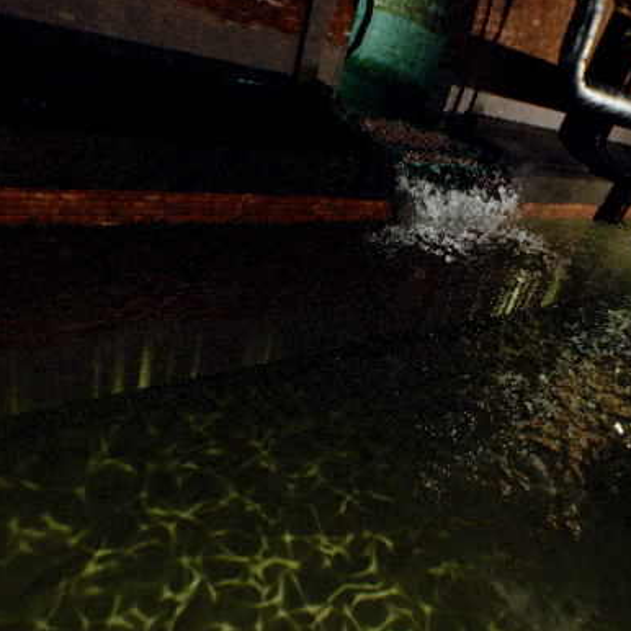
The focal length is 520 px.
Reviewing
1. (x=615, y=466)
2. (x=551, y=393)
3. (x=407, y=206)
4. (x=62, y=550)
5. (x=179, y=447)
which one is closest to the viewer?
(x=62, y=550)

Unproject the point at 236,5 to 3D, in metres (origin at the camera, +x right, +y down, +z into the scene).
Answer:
(-1.23, -5.05, 8.54)

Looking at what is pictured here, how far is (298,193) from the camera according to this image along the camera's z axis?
27.7 ft

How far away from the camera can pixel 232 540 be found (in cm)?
834

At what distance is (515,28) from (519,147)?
2946 mm

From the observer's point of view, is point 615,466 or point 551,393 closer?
point 615,466

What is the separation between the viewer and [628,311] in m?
14.0

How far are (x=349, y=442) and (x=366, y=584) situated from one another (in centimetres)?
266

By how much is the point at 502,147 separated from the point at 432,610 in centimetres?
1033

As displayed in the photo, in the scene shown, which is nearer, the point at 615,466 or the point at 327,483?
the point at 327,483

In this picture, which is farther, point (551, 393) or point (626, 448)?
point (551, 393)

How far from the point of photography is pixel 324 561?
8501mm

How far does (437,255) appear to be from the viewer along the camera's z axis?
11.8m

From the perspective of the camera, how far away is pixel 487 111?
12849 mm

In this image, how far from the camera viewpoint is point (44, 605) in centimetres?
717

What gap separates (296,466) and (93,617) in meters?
3.59

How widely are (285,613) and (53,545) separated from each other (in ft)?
10.7

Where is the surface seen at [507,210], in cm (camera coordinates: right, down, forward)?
(463, -254, 1188)

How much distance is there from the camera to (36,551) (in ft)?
24.8

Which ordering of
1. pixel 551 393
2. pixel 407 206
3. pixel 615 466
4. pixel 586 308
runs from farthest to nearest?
1. pixel 586 308
2. pixel 551 393
3. pixel 615 466
4. pixel 407 206

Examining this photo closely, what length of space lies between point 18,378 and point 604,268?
16.9m

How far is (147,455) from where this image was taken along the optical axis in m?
8.83

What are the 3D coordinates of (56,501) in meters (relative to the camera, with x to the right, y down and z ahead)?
(-3.53, 2.57, 8.02)
